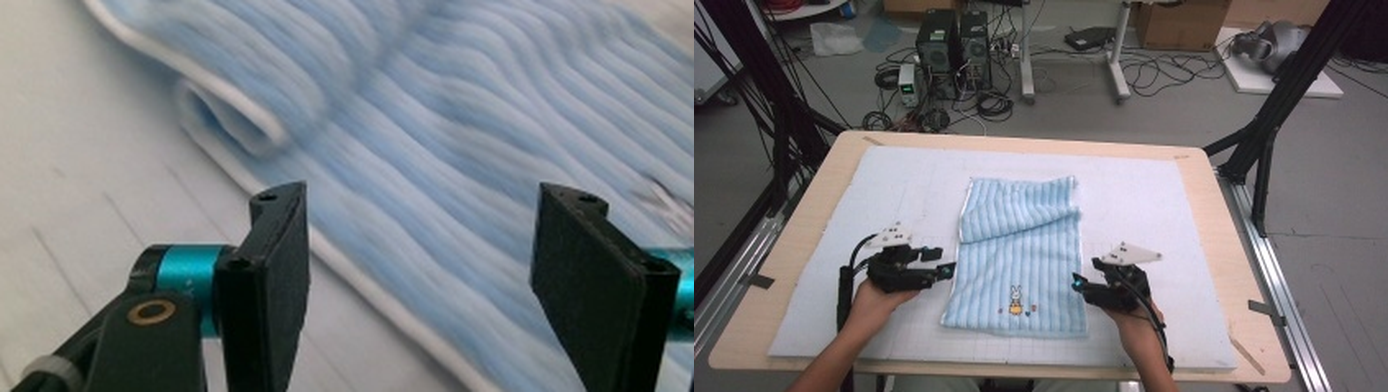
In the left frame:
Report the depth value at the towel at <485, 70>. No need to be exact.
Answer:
23 cm
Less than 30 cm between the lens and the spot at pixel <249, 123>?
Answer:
Yes
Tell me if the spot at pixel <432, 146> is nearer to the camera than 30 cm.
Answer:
Yes
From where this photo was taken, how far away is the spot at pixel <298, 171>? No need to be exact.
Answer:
17 cm
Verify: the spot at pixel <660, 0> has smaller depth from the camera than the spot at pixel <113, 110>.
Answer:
No
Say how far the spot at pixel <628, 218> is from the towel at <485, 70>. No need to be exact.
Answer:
9 cm
